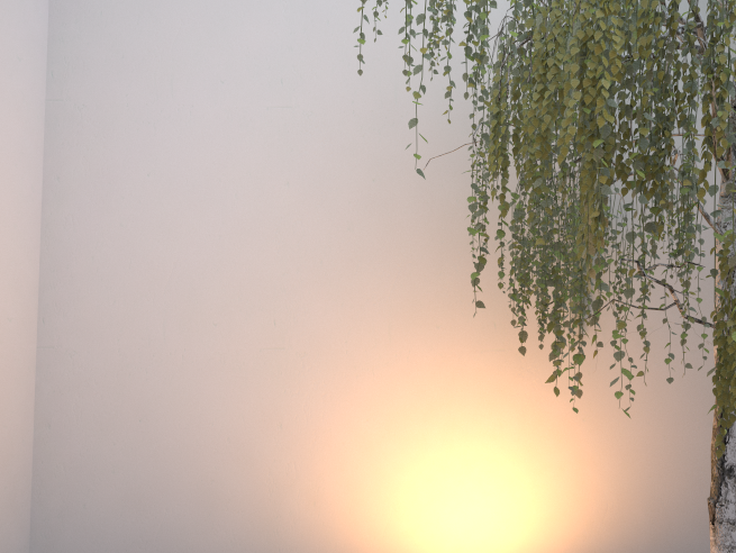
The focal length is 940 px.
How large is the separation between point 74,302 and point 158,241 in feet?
1.17

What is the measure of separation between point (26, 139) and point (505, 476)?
2028 mm

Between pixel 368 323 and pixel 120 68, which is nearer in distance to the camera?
pixel 368 323

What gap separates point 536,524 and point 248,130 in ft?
5.87

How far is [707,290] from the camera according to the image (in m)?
3.38

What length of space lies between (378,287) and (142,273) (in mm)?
827

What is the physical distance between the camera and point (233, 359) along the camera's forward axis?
362cm

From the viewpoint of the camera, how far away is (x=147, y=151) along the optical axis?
3.75 metres

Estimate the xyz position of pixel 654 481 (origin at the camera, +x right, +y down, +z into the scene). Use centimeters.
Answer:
(105, 76, 333)

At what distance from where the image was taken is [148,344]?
3.67 meters

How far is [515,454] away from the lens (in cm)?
343

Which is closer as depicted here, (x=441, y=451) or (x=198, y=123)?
(x=441, y=451)

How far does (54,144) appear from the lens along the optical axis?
3804mm

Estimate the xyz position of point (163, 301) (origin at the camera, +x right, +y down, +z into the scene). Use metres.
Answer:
(-0.70, 0.10, 3.68)

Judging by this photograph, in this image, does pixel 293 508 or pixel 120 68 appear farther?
pixel 120 68

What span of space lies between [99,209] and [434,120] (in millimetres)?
1218

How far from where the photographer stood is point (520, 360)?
3.46m

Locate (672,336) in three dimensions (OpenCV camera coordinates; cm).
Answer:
(112, 22, 338)

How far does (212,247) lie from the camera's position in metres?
3.68

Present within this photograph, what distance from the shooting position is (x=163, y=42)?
3.79 m

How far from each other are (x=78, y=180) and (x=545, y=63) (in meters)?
2.16
